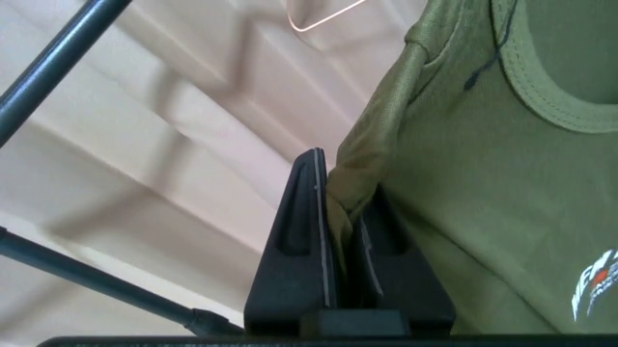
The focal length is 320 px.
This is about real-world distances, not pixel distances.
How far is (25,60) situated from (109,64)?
0.082 m

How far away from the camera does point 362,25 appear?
523 mm

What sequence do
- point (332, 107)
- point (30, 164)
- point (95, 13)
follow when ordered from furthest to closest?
point (332, 107)
point (30, 164)
point (95, 13)

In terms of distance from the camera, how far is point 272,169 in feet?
1.657

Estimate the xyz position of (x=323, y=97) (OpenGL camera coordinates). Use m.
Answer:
(0.032, 0.126, -0.535)

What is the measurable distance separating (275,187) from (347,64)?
24.4 centimetres

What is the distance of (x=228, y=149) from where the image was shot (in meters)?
0.467

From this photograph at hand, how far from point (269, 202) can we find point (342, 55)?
0.285 m

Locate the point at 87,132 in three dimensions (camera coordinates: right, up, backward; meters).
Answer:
(-0.295, 0.053, -0.423)

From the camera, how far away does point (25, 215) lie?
1.227 ft

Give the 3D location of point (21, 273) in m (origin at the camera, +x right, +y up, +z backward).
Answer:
(-0.379, -0.138, -0.414)

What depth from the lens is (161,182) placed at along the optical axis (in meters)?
0.492

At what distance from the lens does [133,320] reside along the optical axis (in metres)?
0.501

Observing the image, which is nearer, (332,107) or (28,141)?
(28,141)

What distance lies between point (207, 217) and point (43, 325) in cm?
26.4

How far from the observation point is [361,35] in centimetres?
52.8

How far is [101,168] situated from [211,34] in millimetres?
248

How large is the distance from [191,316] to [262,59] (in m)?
0.358

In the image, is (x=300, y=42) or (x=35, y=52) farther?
(x=300, y=42)

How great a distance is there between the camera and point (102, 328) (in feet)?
1.575

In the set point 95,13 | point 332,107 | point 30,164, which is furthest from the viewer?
point 332,107

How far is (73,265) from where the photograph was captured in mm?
290
